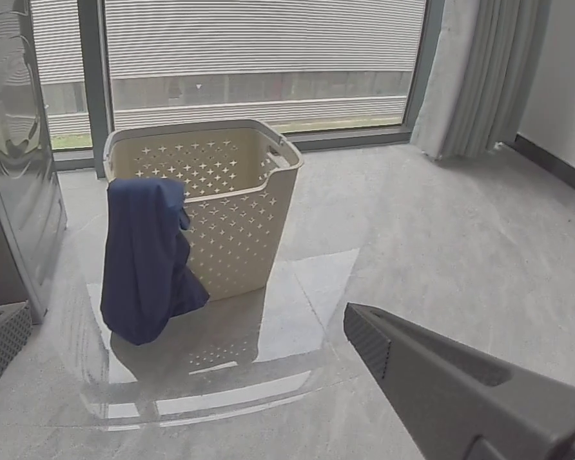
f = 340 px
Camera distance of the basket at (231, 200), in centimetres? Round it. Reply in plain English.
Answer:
Roughly 60 centimetres from the viewpoint.
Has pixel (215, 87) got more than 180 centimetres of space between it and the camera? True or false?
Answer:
False
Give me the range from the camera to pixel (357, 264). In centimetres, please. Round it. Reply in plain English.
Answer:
About 96 centimetres.
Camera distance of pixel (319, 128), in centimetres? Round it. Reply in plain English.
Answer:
The camera is 151 centimetres from pixel (319, 128).
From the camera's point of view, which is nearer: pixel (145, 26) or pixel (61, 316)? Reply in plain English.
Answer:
Pixel (61, 316), it seems.
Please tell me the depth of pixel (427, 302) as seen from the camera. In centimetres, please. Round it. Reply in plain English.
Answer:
It's about 89 centimetres away.
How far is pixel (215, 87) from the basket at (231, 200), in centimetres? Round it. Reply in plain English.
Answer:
Best guess: 77 centimetres.
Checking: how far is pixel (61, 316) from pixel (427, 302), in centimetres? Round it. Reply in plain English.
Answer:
approx 88 centimetres
